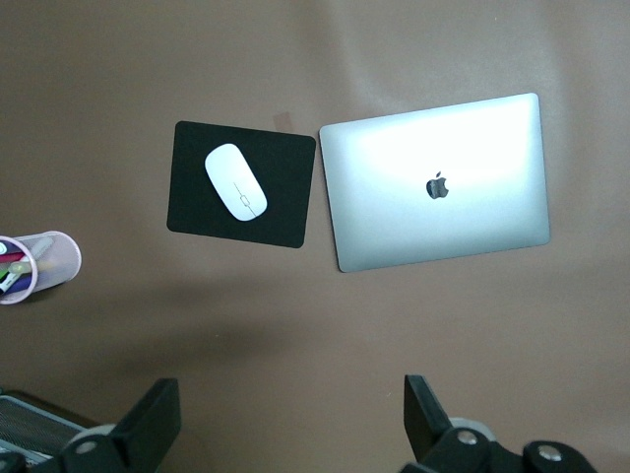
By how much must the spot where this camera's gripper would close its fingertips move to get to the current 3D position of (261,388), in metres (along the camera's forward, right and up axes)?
(0.426, -0.078, -0.168)

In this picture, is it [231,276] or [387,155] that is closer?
[387,155]

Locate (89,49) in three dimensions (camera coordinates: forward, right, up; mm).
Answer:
(542, -328, 273)

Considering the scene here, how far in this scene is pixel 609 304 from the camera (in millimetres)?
548

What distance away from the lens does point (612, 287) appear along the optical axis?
0.545 meters

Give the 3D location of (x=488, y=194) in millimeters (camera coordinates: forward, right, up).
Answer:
(534, 240, 65)

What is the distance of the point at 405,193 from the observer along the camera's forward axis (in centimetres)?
53.9

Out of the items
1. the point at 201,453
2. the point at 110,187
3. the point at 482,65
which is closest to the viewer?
the point at 482,65

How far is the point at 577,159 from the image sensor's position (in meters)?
0.526

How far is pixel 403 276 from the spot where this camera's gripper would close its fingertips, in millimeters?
416

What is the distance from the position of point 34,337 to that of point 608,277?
0.875 m

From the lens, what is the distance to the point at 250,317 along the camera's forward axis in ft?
1.896

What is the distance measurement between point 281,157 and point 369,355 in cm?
32.1

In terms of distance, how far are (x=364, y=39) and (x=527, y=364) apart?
524 mm

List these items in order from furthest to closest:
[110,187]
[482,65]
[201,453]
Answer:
[201,453]
[110,187]
[482,65]

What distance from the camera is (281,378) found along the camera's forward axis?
0.587 metres

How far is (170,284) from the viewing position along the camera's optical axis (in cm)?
57.8

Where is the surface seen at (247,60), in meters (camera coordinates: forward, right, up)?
(0.532, -0.099, 0.252)

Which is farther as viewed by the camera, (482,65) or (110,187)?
(110,187)

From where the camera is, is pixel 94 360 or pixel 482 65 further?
pixel 94 360

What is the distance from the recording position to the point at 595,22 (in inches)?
19.85

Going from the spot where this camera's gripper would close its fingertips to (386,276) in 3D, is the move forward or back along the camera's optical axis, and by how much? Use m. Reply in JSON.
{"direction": "forward", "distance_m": 0.395}

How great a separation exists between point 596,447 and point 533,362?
16.7cm

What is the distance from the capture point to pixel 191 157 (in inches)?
21.72

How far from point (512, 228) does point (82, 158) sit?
635mm

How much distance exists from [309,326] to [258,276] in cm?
10.8

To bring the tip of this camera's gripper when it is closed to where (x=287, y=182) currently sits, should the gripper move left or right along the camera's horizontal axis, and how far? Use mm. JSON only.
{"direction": "left", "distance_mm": 33}
